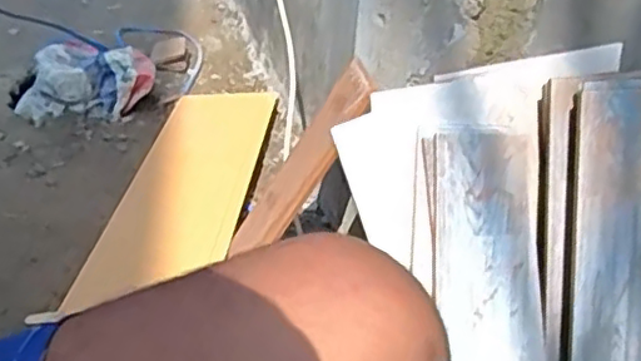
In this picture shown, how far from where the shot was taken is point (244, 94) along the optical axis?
65.46 inches

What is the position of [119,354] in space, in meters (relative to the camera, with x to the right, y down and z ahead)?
(-0.106, 0.091, 0.385)

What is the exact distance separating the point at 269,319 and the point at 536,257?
1.910 feet

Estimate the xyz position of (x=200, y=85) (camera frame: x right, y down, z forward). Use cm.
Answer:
(-28.2, -22.3, 172.9)

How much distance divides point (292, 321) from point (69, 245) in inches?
35.50

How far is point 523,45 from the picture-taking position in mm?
873

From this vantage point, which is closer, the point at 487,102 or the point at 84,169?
the point at 487,102

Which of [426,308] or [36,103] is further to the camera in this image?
[36,103]

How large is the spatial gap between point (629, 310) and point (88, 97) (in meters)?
1.121

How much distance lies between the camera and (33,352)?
0.399 meters

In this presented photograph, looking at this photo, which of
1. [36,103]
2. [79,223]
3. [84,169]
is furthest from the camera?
[36,103]

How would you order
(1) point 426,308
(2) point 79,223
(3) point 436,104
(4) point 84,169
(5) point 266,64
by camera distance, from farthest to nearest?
(5) point 266,64
(4) point 84,169
(2) point 79,223
(3) point 436,104
(1) point 426,308

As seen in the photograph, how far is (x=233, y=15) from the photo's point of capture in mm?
2031

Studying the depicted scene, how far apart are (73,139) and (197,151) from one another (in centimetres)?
26.6

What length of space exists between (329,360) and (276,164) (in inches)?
42.19

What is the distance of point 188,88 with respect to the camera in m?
1.721

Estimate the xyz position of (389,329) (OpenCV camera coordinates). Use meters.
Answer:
(0.035, 0.074, 0.366)

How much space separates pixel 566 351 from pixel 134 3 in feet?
5.566

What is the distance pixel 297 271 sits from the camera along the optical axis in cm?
39.2

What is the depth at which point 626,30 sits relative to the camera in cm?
93.1

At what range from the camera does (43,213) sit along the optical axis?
4.101 feet

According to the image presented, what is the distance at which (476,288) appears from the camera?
0.841 meters
